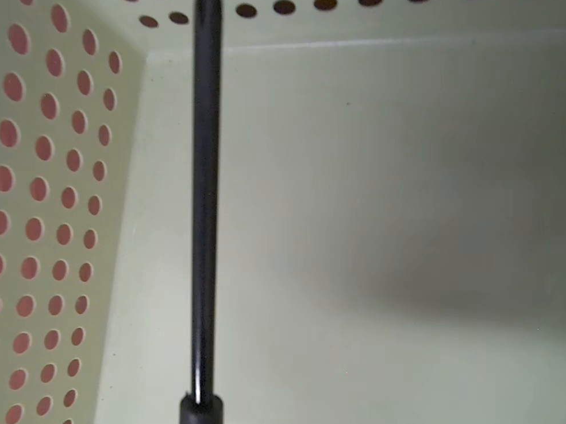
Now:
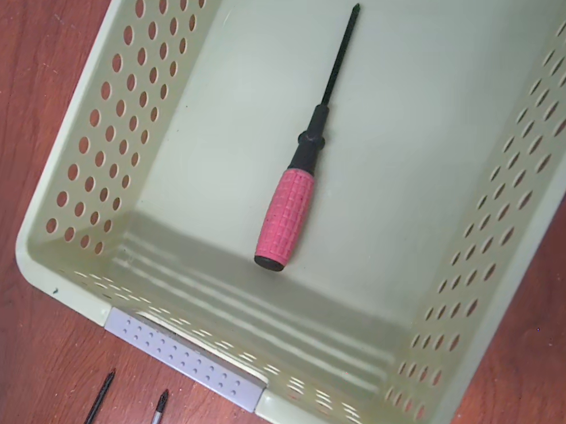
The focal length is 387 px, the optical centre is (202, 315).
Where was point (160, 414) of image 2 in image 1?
out of view
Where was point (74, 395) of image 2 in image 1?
out of view
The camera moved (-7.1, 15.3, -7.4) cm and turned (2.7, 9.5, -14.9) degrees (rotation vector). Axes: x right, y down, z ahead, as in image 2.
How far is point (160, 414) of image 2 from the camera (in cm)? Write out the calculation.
Match in image 1: out of view, so can't triangulate
Depth ≈ 25.5 cm
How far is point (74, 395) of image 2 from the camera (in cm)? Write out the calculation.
Match in image 1: out of view, so can't triangulate
Depth ≈ 27.7 cm
